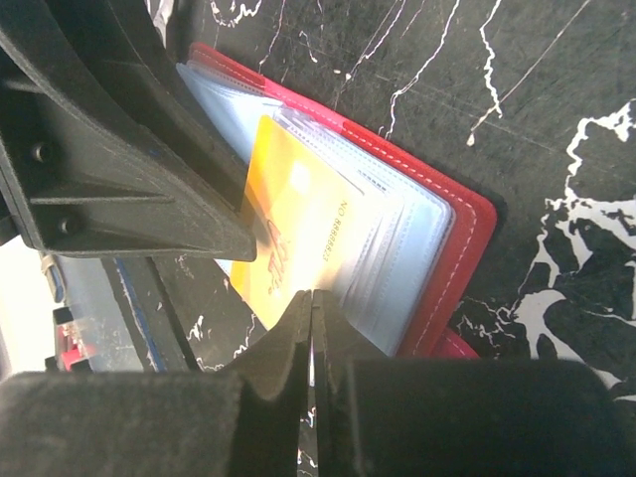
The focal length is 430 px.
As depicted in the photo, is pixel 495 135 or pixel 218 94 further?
pixel 218 94

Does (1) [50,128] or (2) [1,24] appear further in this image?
(1) [50,128]

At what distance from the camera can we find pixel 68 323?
0.799 metres

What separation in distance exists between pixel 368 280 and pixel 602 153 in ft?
0.231

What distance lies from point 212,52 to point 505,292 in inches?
6.13

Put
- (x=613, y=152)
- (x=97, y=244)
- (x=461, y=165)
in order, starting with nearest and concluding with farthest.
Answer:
1. (x=613, y=152)
2. (x=461, y=165)
3. (x=97, y=244)

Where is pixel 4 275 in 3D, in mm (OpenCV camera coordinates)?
(-1470, 175, 2000)

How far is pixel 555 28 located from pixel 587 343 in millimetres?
69

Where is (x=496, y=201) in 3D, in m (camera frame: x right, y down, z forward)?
(0.044, -0.009, 0.107)

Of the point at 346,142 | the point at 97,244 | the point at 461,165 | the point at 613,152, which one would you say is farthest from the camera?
the point at 97,244

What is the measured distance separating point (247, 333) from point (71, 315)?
712 mm

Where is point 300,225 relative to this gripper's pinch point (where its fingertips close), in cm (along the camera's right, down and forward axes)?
(-0.4, -2.5, 0.1)

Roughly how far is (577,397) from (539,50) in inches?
3.32

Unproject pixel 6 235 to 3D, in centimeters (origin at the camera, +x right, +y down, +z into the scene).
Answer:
(-11.5, -0.1, 15.7)

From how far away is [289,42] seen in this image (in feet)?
0.508

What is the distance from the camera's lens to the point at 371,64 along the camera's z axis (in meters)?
0.128

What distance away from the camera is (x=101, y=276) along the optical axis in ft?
1.632

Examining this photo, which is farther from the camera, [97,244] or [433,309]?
[97,244]

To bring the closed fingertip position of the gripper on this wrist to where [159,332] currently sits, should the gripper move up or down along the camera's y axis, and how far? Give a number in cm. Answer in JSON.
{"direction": "down", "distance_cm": 6.1}

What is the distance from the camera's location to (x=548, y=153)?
9.5cm

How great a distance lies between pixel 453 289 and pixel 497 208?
0.083ft

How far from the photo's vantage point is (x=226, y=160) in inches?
6.69

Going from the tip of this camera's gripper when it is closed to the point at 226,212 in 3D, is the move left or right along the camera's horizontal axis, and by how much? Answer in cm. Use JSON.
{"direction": "left", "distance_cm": 3.1}

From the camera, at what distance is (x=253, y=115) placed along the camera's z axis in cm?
15.8

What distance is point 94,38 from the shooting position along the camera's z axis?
0.496ft

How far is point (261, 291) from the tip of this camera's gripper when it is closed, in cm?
3.7

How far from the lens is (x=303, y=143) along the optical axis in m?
0.141
